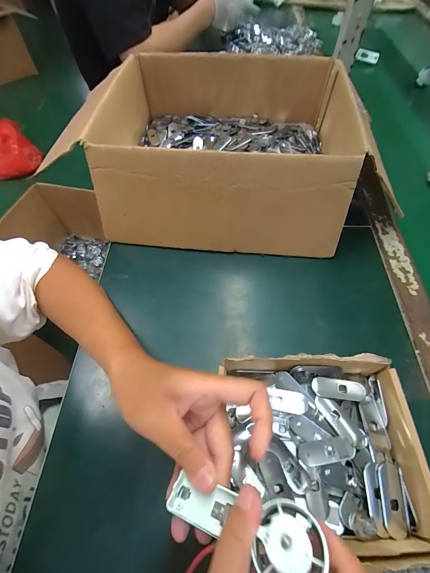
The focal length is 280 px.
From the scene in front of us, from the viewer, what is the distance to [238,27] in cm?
76.7

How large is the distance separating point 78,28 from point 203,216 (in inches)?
28.87

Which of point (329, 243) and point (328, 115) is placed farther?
point (328, 115)

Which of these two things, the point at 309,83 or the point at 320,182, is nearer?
the point at 320,182

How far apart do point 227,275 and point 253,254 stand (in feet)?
0.168

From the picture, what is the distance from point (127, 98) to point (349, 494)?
64.0 cm

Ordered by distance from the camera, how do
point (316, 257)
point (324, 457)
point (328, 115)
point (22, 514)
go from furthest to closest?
point (328, 115) → point (316, 257) → point (22, 514) → point (324, 457)

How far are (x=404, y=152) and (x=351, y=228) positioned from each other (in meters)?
0.624

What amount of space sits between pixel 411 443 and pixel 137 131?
2.006 feet

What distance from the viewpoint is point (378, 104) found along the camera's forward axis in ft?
2.498

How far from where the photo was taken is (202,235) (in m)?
0.391

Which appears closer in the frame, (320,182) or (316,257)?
(320,182)

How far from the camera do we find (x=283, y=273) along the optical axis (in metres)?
0.386

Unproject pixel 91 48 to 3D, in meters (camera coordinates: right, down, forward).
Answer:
(-0.321, -0.620, 0.716)

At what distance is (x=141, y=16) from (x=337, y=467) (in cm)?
91.2

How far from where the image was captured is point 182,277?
1.267 feet

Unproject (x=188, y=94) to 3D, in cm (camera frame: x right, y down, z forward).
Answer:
(-5.4, -39.5, 56.8)

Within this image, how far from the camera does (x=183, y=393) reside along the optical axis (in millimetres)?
193

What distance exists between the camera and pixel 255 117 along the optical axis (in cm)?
53.3

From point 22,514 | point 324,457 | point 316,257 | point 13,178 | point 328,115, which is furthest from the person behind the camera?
point 13,178

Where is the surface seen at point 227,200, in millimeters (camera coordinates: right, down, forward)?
(16, -112, 360)

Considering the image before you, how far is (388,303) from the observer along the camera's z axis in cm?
35.8

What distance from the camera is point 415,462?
8.89 inches
